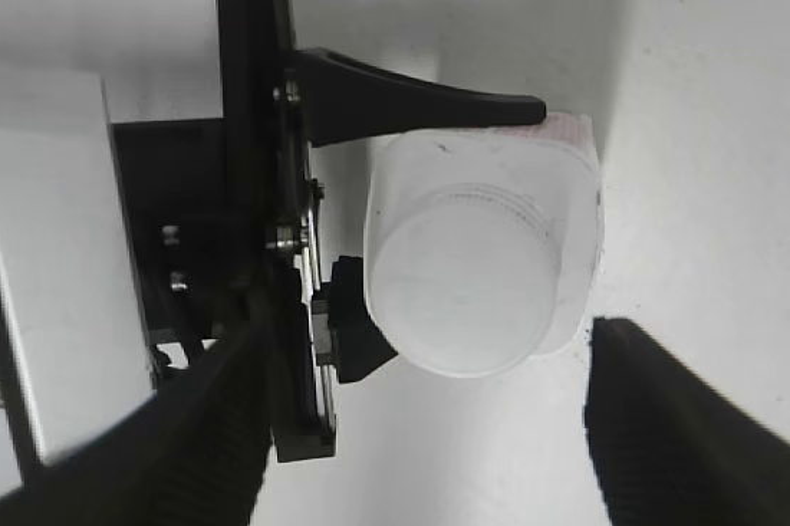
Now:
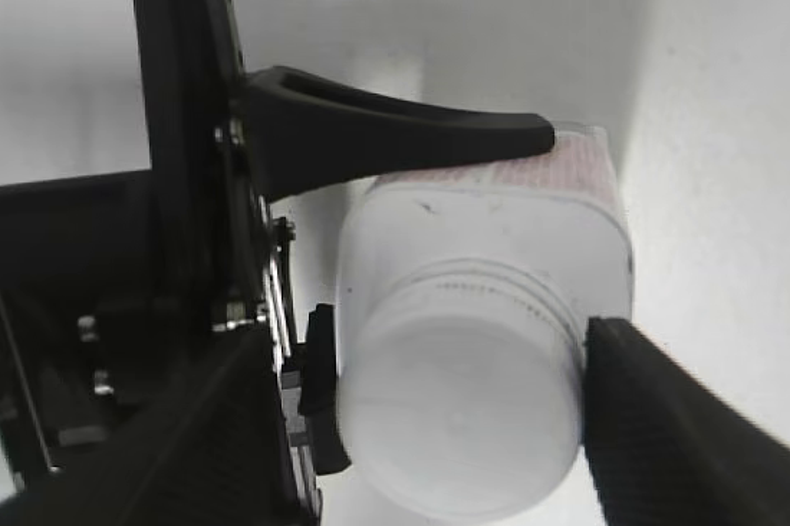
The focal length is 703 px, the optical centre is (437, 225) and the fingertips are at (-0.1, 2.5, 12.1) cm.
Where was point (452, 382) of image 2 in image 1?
[458, 261]
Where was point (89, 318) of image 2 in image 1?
[172, 227]
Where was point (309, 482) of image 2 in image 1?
[328, 402]
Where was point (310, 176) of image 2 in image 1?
[350, 128]
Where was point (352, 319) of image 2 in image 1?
[380, 232]
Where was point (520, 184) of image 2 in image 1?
[515, 135]
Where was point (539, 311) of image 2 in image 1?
[525, 217]
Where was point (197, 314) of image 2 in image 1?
[254, 233]
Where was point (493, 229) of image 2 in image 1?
[492, 164]
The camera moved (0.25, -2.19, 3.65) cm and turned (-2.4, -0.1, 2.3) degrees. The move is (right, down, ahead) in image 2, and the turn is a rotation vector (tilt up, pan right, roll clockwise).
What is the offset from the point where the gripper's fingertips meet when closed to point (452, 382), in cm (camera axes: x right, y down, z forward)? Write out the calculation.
In image 1: (458, 261)
Lens distortion: small
Corrected for the turn = (458, 261) rotated by (2.4, 0.1, -2.3) degrees = (460, 231)
Shift in y = 231 − 382 = -151 px
Pixels from centre = 231 − 225 = 6 px
Depth = (focal length × move down − pixels from centre × move ahead) ÷ shift = (703 × (-2.19) − 6 × 3.65) ÷ (-151) = (-1539.57 − 21.9) ÷ (-151) = -1561.47 ÷ (-151) = 10.3 cm
Right of the camera = (x − centre x) × depth ÷ focal length = (452 − 437) × 10.3 ÷ 703 = 0.2 cm
Down from the camera = (y − centre y) × depth ÷ focal length = (382 − 225) × 10.3 ÷ 703 = 2.3 cm
From the fingertips = (right, down, depth) − fingertips = (0.2, 2.3, 10.3) − (-0.1, 2.5, 12.1) = (0.3, -0.2, -1.8) cm
If I closed now, would that point be between the fingertips? yes
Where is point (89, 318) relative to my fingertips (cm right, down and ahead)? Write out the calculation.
In image 1: (172, 227)
Lens distortion: small
Corrected for the turn = (172, 227) rotated by (2.4, 0.1, -2.3) degrees = (173, 208)
Shift in y = 208 − 318 = -110 px
Pixels from centre = 208 − 225 = -17 px
Depth = (focal length × move down − pixels from centre × move ahead) ÷ shift = (703 × (-2.19) − (-17) × 3.65) ÷ (-110) = (-1539.57 − (-62.05)) ÷ (-110) = -1477.52 ÷ (-110) = 13.4 cm
Right of the camera = (x − centre x) × depth ÷ focal length = (89 − 437) × 13.4 ÷ 703 = -6.6 cm
Down from the camera = (y − centre y) × depth ÷ focal length = (318 − 225) × 13.4 ÷ 703 = 1.8 cm
From the fingertips = (right, down, depth) − fingertips = (-6.6, 1.8, 13.4) − (-0.1, 2.5, 12.1) = (-6.5, -0.7, 1.3) cm
If I closed now, would that point be between the fingertips? no
